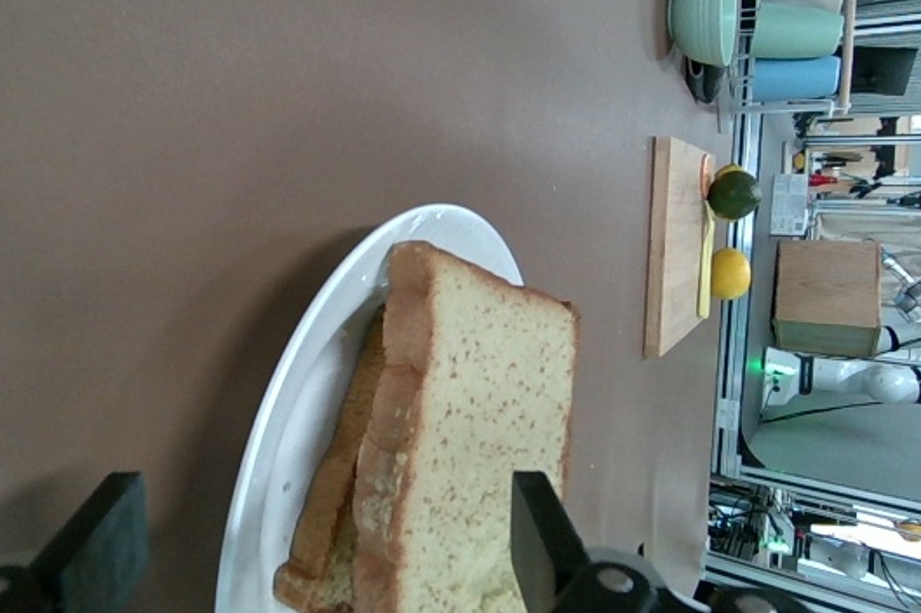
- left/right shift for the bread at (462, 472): 0.04m to the right
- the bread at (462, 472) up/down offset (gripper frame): 0.02m down
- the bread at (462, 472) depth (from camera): 0.22m
